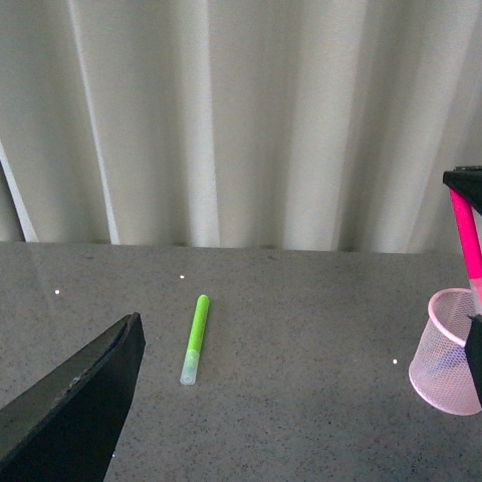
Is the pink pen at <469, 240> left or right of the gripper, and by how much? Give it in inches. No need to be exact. 7 in right
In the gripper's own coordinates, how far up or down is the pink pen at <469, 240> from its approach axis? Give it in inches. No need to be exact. 4 in down
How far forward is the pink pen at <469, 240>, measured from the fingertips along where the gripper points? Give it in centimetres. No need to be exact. About 22 cm
